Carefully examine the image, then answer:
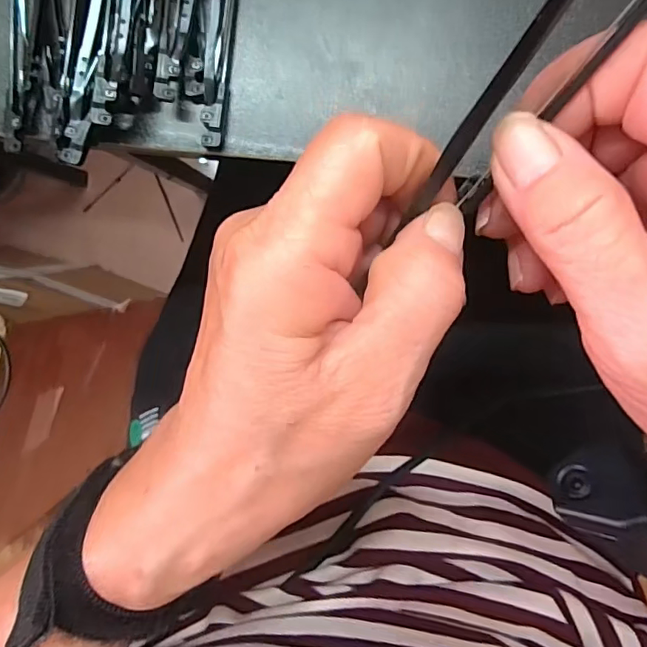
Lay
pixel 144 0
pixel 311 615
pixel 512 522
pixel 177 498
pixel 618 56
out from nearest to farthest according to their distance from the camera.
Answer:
1. pixel 618 56
2. pixel 177 498
3. pixel 144 0
4. pixel 311 615
5. pixel 512 522

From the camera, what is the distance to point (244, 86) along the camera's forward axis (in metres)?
0.21

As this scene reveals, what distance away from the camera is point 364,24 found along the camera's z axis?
0.661ft

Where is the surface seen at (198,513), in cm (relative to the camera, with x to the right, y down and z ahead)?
(-3.4, 4.9, 14.9)

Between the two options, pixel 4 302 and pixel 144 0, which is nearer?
pixel 144 0

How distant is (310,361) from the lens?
0.418ft

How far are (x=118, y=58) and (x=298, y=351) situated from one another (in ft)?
0.48

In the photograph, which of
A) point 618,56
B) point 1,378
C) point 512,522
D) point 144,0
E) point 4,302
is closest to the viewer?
point 618,56

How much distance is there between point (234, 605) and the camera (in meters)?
0.25

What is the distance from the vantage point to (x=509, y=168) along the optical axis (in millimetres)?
127

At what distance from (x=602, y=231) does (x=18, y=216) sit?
1.10 metres

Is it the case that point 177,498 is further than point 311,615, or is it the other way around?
point 311,615

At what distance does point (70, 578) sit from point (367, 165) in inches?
5.65

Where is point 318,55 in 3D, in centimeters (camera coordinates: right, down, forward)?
(-0.2, -11.4, 20.4)

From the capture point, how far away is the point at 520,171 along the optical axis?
0.12 metres

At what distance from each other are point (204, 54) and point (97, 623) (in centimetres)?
20.0

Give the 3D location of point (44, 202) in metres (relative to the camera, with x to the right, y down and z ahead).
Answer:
(-0.556, -0.249, 0.998)

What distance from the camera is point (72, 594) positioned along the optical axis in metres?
0.16

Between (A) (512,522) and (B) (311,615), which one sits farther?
(A) (512,522)

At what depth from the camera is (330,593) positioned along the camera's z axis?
0.26 m

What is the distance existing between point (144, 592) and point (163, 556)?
1.3 centimetres

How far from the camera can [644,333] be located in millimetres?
113

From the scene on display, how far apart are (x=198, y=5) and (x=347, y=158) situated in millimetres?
132
